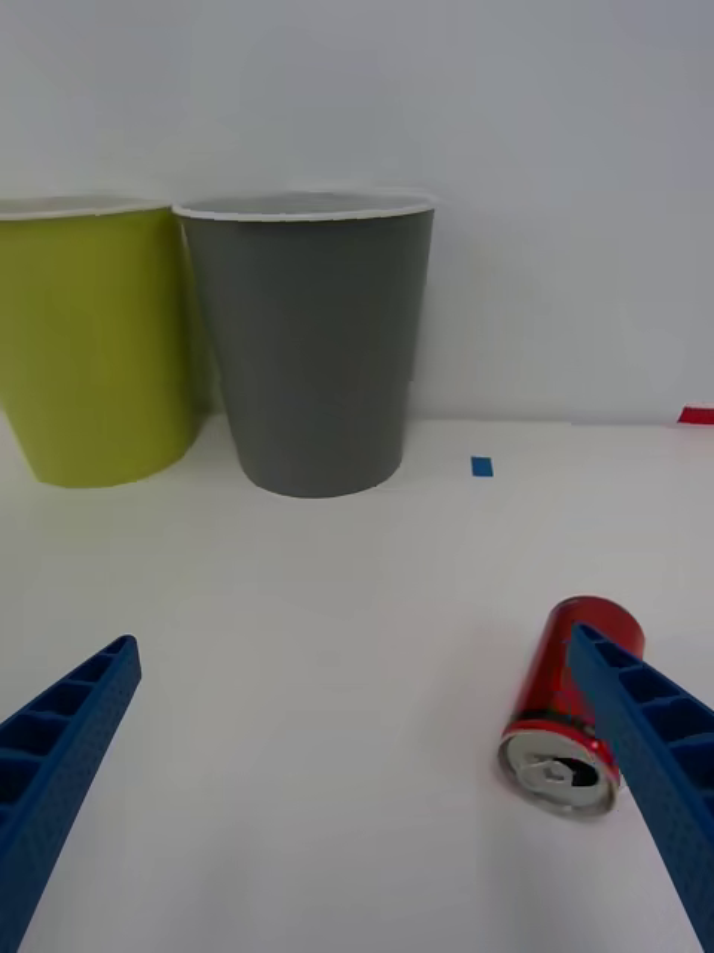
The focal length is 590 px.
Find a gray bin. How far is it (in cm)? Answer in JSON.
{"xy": [313, 329], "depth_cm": 41.8}
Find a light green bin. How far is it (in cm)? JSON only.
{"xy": [95, 346], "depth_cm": 45.9}
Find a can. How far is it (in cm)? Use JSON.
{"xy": [551, 746], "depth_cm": 25.6}
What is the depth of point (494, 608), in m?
0.39
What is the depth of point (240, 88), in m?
0.50
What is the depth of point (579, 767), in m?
0.26
